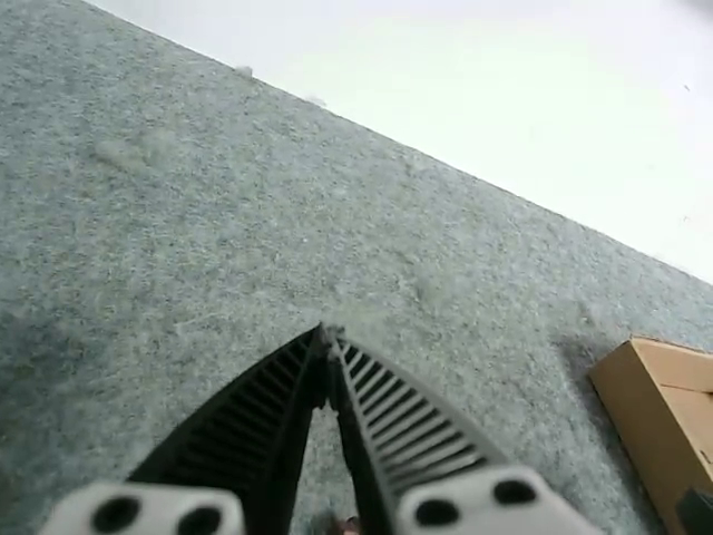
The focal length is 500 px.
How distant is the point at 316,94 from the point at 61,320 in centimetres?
29.3

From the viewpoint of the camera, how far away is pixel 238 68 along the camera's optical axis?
410 mm

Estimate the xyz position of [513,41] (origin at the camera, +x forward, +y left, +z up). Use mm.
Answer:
(400, -124, 179)

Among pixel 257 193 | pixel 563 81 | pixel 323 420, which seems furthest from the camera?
pixel 563 81

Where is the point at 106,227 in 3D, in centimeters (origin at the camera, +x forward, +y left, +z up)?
(24.5, 12.2, 1.9)

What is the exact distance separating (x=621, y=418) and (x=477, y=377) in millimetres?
102

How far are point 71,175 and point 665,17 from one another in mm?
432

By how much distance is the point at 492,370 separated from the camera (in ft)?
1.00

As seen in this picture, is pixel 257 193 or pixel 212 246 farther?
pixel 257 193

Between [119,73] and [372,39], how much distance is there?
18.9 centimetres

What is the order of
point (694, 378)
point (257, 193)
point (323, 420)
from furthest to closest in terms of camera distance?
point (694, 378) > point (257, 193) > point (323, 420)

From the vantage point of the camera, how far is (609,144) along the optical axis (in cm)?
46.3

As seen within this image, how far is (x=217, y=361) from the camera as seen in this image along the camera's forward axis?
0.732 ft

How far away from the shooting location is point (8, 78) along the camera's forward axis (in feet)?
0.94

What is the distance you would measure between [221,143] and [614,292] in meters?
0.36

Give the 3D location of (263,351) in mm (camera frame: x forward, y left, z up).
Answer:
(237, 44, -40)

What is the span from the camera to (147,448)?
18.7 centimetres

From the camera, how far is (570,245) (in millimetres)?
475

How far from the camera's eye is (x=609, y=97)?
433mm

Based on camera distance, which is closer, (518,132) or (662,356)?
(662,356)

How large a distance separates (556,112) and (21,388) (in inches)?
17.01

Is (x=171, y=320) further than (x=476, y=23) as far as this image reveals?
No

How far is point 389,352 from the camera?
0.27m
